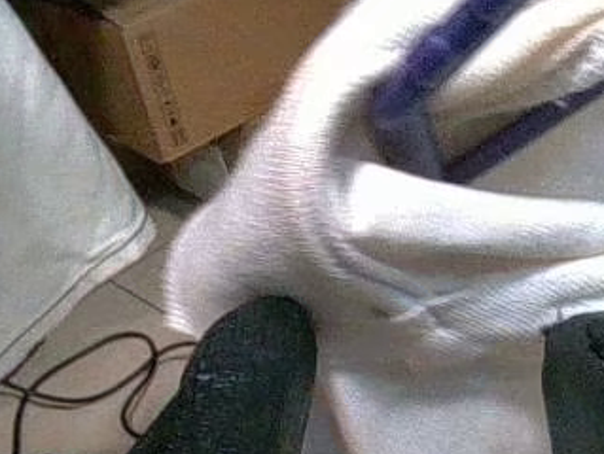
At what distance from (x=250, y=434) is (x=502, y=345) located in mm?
46

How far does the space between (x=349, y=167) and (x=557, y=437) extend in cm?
4.2

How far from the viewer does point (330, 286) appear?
9.4 cm

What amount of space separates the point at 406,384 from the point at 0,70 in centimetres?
41.7

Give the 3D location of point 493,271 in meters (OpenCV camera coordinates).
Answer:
(0.024, 0.006, 0.096)

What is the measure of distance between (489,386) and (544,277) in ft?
0.070

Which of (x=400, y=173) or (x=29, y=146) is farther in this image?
(x=29, y=146)

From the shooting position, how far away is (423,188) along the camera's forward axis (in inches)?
3.51

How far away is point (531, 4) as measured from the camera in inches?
3.43

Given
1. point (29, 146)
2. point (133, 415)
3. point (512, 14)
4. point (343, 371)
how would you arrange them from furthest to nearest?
1. point (133, 415)
2. point (29, 146)
3. point (343, 371)
4. point (512, 14)

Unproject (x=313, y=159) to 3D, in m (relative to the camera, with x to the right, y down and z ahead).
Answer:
(0.001, -0.007, 0.087)

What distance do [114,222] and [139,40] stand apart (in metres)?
0.587

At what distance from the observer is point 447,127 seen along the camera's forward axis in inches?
3.75

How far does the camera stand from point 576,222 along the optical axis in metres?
0.095

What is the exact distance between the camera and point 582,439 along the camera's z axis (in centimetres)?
8.1

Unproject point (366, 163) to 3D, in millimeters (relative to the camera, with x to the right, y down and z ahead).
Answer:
(8, -7, 89)

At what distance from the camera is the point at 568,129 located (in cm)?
10.8

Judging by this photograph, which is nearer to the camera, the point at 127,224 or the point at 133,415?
the point at 127,224

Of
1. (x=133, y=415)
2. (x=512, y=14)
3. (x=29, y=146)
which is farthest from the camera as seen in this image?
(x=133, y=415)

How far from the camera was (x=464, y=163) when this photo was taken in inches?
4.08

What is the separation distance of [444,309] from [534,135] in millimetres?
28

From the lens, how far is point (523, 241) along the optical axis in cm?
9.3

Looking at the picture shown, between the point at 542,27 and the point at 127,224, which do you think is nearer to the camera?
the point at 542,27
